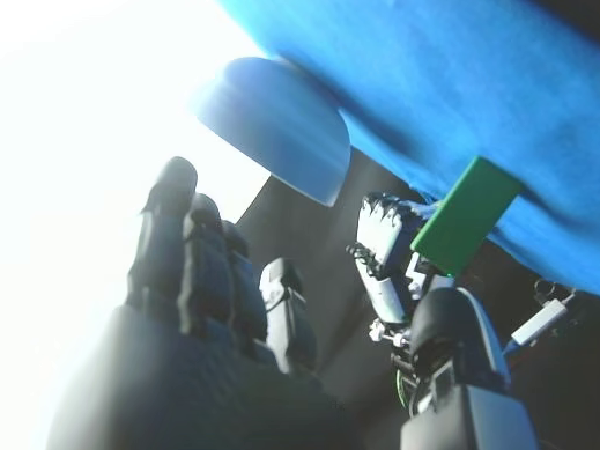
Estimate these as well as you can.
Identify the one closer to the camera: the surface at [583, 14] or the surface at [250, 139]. surface at [583, 14]
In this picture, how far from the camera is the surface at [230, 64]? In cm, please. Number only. 23.6
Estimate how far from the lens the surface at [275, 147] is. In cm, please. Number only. 23.5
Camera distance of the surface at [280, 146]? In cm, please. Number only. 23.5
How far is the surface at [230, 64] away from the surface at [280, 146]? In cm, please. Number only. 5.3
